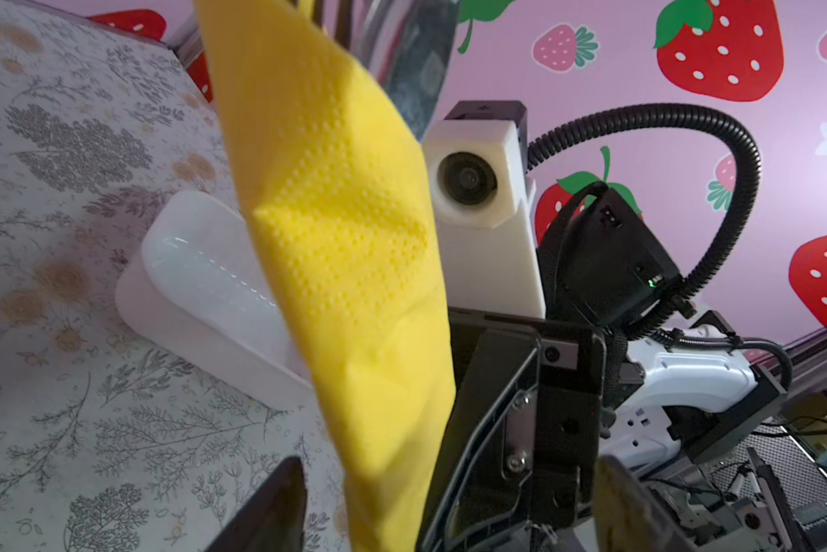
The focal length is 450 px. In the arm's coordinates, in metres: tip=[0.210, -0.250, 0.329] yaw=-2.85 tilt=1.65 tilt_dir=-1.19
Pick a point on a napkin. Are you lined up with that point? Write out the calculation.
Napkin: at (325, 152)
Where the gripper would land if it went straight down: (397, 520)
Offset right in the picture ≈ -0.061 m
Offset up in the picture ≈ -0.004 m
Picture right, in the arm's axes = (cos(yaw), sin(yaw)) = (cos(-2.85), sin(-2.85)) = (-0.958, -0.287)
Picture up, in the arm's axes = (-sin(yaw), cos(yaw)) = (0.287, -0.958)
Move = offset right × picture right + offset up × picture up = -0.061 × (-0.958, -0.287) + (-0.004) × (0.287, -0.958) = (0.057, 0.021) m
Goal = tip + move = (0.210, -0.250) + (0.057, 0.021) = (0.267, -0.229) m
Distance to move = √(0.057² + 0.021²) = 0.061 m
Lined up (within 0.02 m)? 0.061 ≥ 0.02, so no
